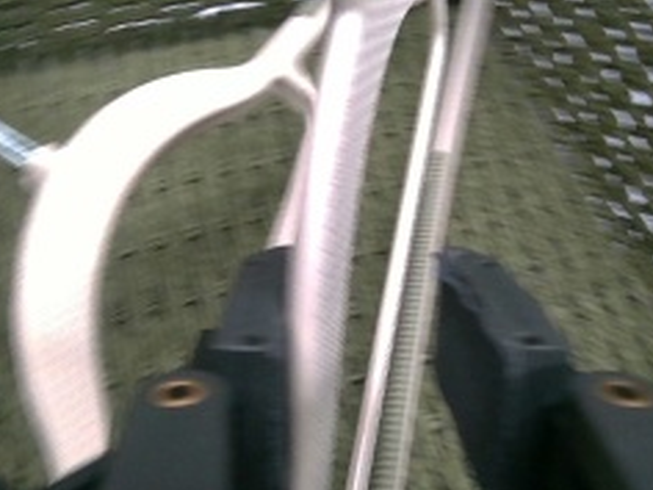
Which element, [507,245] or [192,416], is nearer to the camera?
[192,416]

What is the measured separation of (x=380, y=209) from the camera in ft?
0.81

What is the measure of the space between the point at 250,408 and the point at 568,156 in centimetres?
23.1

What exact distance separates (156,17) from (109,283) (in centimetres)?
12.9

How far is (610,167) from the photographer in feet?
0.81

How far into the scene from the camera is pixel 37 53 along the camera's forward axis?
0.27 m

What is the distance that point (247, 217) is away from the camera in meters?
0.24

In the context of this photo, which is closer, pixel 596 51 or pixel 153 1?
pixel 596 51

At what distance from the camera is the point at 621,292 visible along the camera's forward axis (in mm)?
239

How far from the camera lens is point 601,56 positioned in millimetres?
239

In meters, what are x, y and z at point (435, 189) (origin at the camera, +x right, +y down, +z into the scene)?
(0.045, -0.023, 0.253)

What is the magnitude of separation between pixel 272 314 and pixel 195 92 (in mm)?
105

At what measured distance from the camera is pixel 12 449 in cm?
19.1

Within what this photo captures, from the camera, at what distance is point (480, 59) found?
0.957ft

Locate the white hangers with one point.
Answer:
(327, 209)

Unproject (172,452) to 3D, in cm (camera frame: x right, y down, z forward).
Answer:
(-1.6, 2.1, 6.0)

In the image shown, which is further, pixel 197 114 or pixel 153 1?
pixel 153 1

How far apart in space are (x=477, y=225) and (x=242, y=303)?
0.18m
